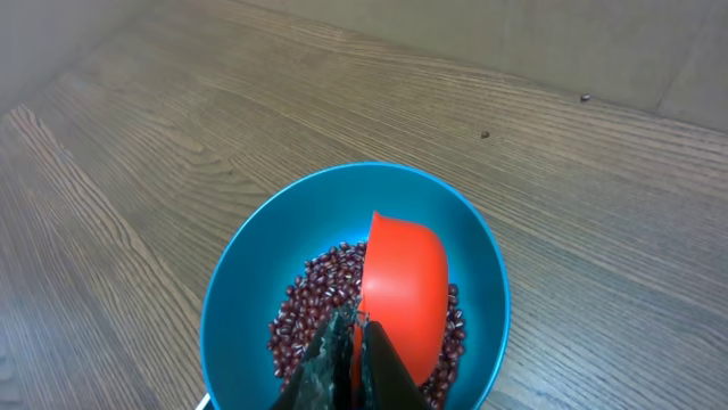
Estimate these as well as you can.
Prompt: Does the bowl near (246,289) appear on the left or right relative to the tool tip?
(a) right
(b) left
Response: b

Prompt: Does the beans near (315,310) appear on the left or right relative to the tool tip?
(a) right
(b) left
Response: b

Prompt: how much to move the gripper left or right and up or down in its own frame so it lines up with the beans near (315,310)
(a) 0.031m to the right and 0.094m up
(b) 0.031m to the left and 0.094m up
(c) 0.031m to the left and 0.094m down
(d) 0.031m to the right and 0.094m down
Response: c

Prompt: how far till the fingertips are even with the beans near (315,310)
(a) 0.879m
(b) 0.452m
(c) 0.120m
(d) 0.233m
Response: c

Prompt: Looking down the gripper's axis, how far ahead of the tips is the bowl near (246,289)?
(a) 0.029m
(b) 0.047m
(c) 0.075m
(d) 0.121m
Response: d

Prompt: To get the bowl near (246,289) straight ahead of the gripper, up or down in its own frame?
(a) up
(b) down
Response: b

